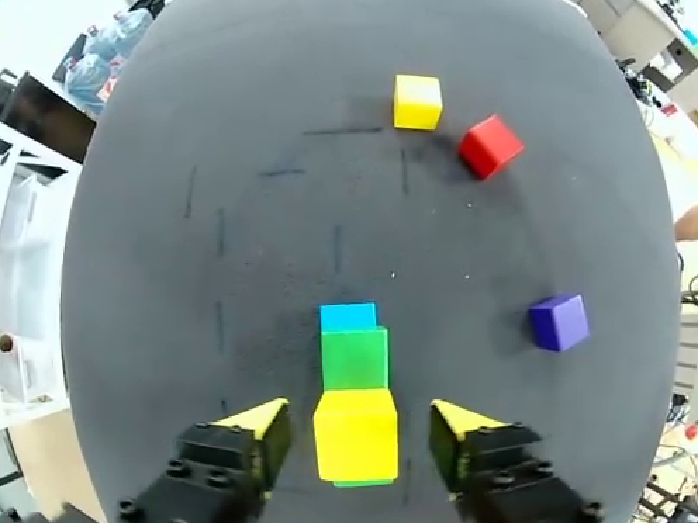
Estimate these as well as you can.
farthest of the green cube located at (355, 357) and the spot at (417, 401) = The spot at (417, 401).
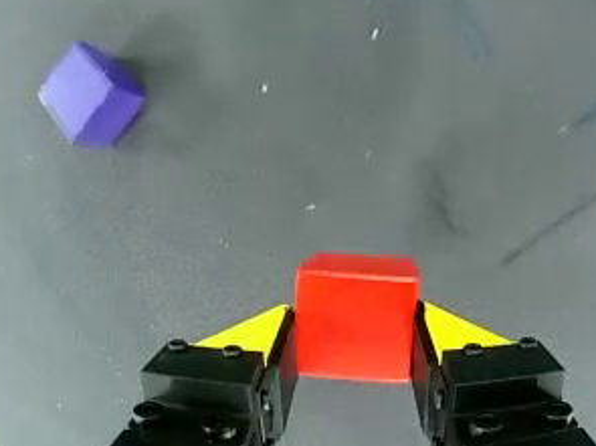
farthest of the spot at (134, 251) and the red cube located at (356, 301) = The spot at (134, 251).
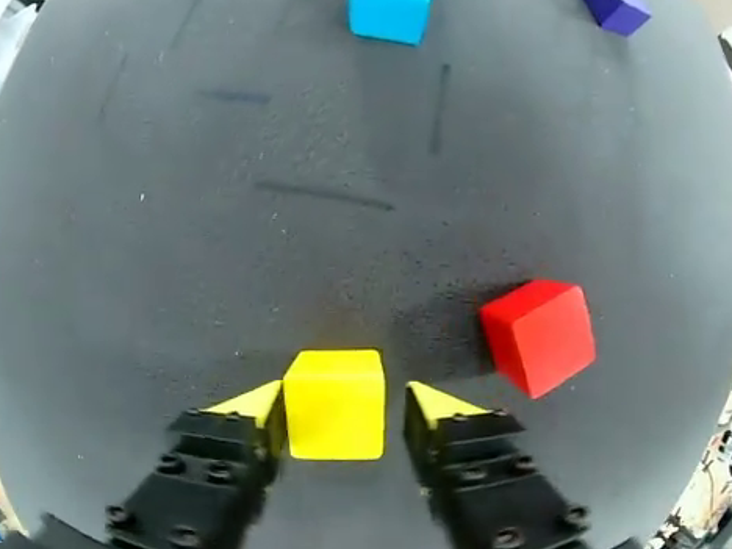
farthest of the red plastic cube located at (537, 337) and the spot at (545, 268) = The spot at (545, 268).
